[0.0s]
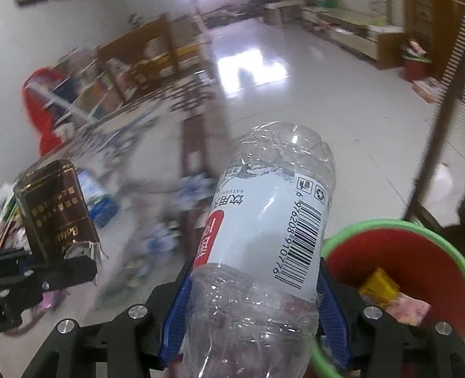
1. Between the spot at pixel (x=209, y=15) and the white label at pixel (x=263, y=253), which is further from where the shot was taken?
the spot at pixel (x=209, y=15)
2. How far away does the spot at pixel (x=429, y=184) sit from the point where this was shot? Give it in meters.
0.44 m
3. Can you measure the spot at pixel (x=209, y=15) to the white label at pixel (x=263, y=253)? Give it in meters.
5.67 m
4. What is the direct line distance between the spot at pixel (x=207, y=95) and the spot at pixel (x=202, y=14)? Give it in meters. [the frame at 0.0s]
5.11 m
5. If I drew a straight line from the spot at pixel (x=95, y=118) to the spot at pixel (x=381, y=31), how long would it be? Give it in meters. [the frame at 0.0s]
2.34 m
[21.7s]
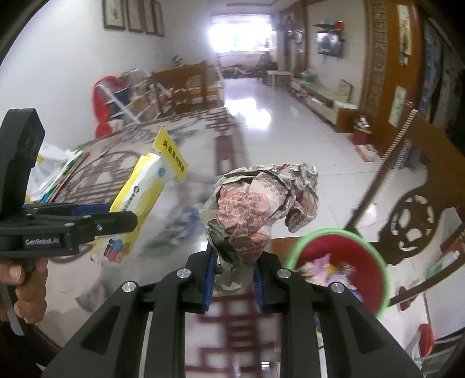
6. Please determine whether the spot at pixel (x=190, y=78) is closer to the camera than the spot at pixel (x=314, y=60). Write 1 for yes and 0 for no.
1
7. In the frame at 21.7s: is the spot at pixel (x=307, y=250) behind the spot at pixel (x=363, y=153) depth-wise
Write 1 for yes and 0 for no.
0
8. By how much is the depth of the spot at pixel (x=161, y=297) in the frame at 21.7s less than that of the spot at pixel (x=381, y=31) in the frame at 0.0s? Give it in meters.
1.61 m
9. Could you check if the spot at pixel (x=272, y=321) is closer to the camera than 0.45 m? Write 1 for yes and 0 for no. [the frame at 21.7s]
1
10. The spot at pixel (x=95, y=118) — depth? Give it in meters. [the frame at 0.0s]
1.16 m
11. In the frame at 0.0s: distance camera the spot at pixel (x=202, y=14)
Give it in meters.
4.34 m
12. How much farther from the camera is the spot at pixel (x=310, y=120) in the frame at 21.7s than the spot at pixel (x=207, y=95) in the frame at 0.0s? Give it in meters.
1.76 m
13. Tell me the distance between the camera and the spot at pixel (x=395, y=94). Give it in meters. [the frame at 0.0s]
1.59 m
